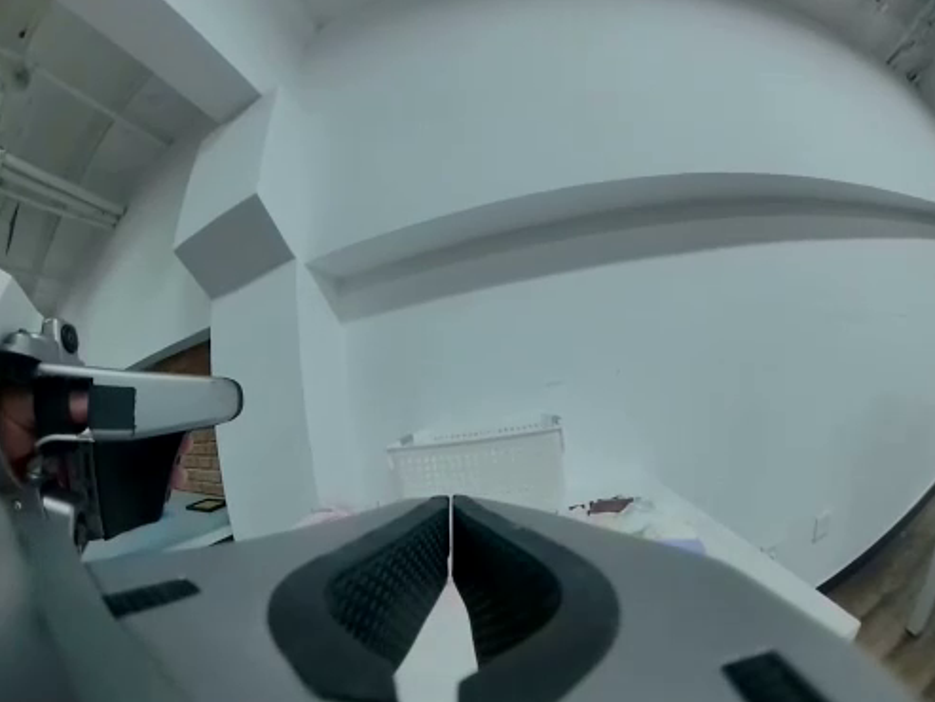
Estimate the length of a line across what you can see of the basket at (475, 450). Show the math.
Actual size: about 31.7 cm
Opposite edges: (389, 462), (562, 462)
Size in the image = 562 - 389 = 173 px
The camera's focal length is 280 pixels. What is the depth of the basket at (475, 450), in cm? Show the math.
Depth = focal length * actual size / size in the image = 280 * 31.7 / 173 = 51.3 cm
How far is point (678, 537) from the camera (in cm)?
25.2
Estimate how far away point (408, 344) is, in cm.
80.8
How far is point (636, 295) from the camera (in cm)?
67.8
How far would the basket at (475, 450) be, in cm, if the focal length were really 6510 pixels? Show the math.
Depth = focal length * actual size / size in the image = 6510 * 31.7 / 173 = 1192.9 cm
